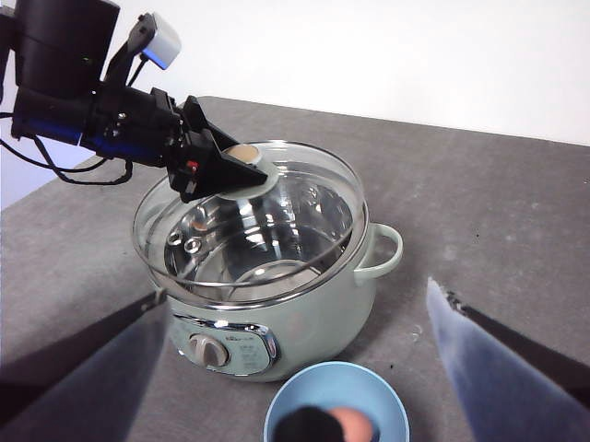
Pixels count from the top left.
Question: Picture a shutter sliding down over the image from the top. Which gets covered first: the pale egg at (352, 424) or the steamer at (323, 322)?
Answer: the steamer

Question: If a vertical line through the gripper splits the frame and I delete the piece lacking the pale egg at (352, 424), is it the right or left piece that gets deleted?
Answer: left

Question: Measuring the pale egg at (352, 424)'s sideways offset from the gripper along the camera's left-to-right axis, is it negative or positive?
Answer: positive

